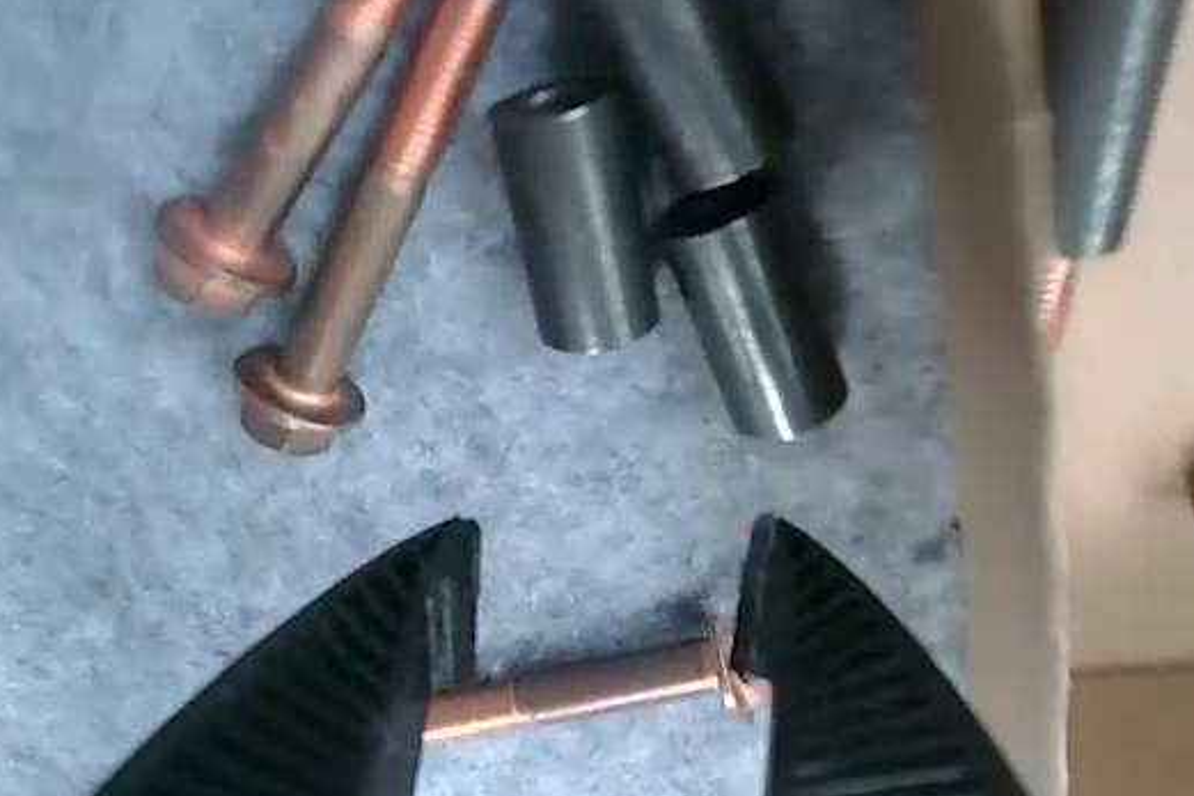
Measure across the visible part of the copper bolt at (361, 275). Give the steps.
True size ≈ 6.8 cm
Opposite edges: (267, 446), (492, 38)
Size in pixels = √((492 − 267)² + (446 − 38)²) = 466 px
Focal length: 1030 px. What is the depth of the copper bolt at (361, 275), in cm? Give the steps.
Depth = focal length × true size ÷ size in pixels = 1030 × 6.8 ÷ 466 = 15.0 cm
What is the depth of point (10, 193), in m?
0.155
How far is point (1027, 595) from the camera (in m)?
0.141
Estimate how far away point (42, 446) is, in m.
0.176
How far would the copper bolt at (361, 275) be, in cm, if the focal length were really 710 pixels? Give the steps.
Depth = focal length × true size ÷ size in pixels = 710 × 6.8 ÷ 466 = 10.4 cm
